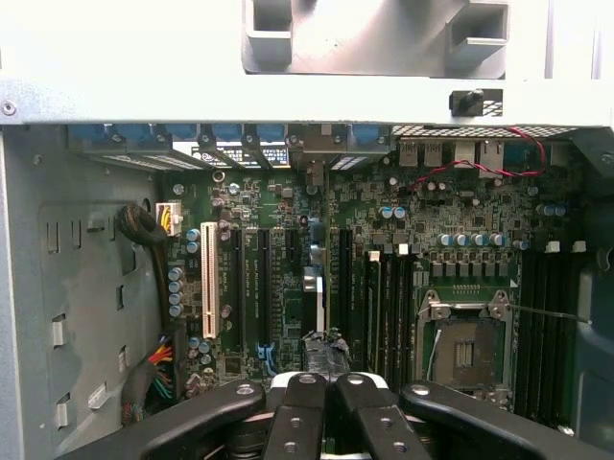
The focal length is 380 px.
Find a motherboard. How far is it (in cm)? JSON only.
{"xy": [408, 254], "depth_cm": 27.9}
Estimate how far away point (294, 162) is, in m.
0.247
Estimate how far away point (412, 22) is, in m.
0.291
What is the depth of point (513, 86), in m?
0.136
